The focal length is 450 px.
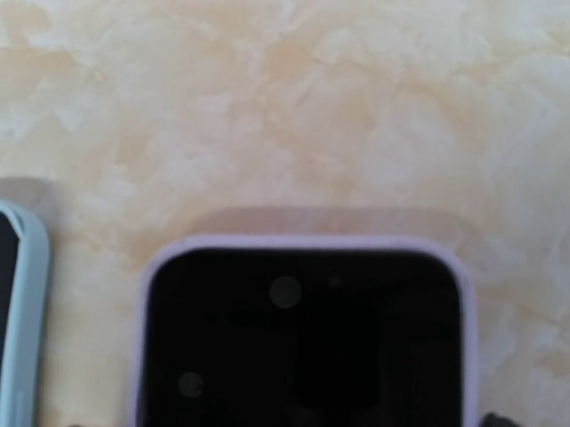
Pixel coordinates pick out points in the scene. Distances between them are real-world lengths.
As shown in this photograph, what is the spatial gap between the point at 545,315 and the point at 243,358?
0.073 metres

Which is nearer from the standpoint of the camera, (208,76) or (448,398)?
(448,398)

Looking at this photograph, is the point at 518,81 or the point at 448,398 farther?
the point at 518,81

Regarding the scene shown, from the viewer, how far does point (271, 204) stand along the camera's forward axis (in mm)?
114

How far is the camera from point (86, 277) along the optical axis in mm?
114

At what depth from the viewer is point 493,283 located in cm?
10.4

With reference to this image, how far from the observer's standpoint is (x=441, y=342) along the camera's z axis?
92mm

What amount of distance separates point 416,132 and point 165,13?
0.085 metres

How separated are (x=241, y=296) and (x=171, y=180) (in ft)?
0.130

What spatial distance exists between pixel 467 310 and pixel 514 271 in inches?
0.87

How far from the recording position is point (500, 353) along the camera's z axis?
0.100 metres

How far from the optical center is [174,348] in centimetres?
9.7

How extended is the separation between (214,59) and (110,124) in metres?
0.035

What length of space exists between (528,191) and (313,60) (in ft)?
0.223

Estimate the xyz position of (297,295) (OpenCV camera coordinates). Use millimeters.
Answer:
(4, 18, 97)

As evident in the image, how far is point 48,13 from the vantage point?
0.456ft

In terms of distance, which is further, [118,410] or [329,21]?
[329,21]

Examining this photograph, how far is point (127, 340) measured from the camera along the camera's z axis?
0.109 metres

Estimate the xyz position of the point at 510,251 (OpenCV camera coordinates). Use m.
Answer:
(0.057, 0.009, 0.105)

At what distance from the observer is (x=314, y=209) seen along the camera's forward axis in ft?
0.370

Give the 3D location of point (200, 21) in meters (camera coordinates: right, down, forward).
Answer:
(-0.024, -0.058, 0.131)
